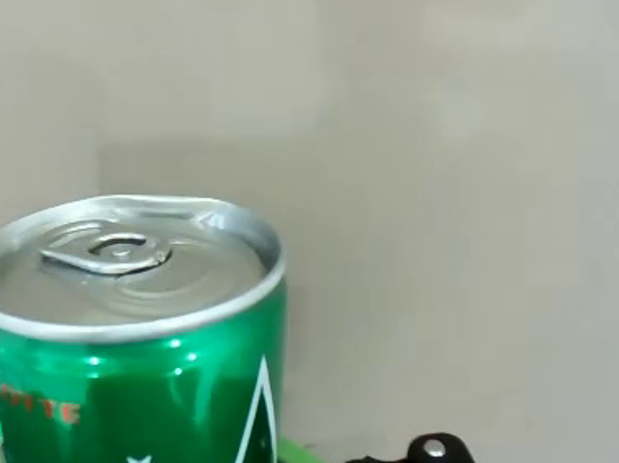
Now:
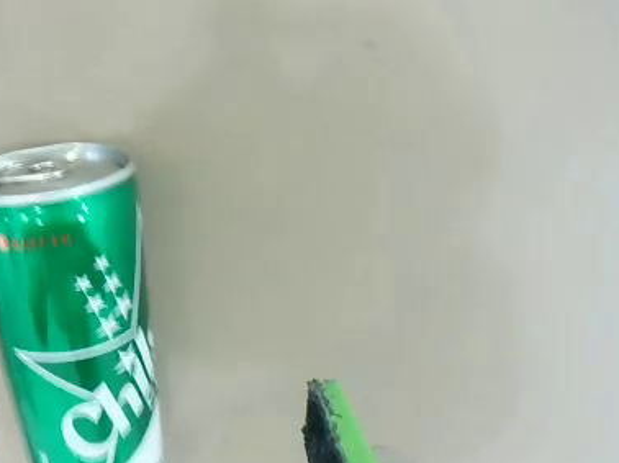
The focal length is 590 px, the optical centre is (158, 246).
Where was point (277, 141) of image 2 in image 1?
[599, 196]
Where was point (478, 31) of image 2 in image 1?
out of view
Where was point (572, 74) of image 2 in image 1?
out of view
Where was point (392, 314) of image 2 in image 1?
out of view
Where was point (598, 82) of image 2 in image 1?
out of view
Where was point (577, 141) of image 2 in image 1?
out of view
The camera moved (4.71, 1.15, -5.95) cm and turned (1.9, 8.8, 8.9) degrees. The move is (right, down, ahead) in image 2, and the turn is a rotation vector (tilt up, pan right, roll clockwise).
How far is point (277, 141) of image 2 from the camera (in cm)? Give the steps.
Match in image 1: (599, 196)
Lens distortion: too large to triangulate
Depth by eye ≈ 19.1 cm
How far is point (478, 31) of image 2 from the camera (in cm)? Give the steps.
Match in image 1: out of view, so can't triangulate
Depth by eye ≈ 17.1 cm
